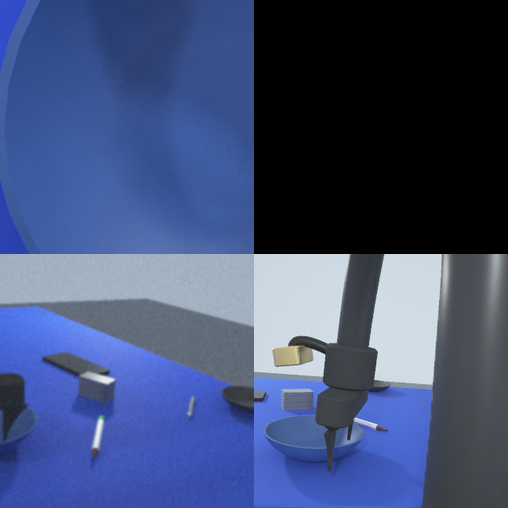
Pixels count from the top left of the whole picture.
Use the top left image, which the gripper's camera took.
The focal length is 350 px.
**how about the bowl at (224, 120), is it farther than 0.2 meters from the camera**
no

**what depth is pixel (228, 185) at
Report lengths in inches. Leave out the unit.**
5.2

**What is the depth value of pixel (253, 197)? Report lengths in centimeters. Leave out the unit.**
13.2

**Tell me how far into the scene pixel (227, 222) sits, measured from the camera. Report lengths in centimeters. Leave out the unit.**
13.4

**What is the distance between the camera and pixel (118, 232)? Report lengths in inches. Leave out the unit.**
4.9

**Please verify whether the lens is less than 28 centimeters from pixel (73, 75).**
yes

